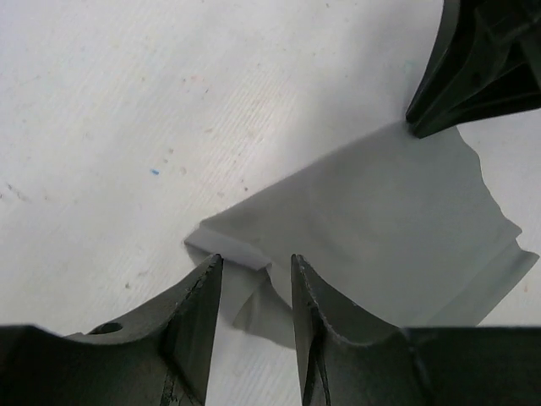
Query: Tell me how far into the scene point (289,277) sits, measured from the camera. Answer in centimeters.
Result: About 23.0cm
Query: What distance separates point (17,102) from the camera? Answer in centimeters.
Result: About 21.5cm
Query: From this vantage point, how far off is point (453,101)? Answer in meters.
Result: About 0.198m
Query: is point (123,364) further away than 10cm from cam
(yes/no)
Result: No
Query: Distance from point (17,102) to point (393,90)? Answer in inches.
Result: About 10.6in
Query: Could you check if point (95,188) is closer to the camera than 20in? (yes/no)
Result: Yes
